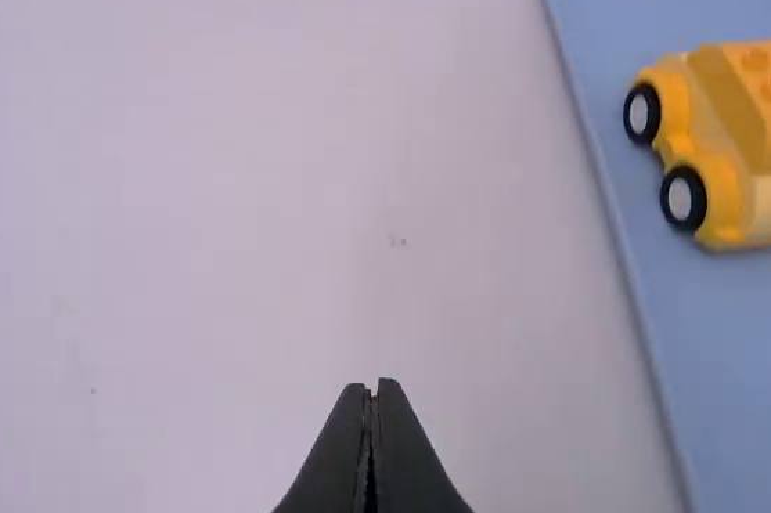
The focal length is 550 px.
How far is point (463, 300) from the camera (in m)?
0.226
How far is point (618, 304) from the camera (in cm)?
22.4
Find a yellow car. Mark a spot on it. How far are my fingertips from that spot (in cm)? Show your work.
Where the fingertips would meet: at (373, 411), depth ≈ 9.5 cm
Yellow car: at (723, 109), depth ≈ 21.6 cm
Forward = object depth - fingertip depth = 21.6 - 9.5 = 12.1 cm
Right of the fingertips ≈ 14.1 cm
Down from the fingertips ≈ -7.6 cm
Distance = sqrt(forward^2 + right^2 + down^2) = sqrt(12.1^2 + 14.1^2 + (-7.6)^2) = 20.1 cm
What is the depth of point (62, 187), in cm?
26.1
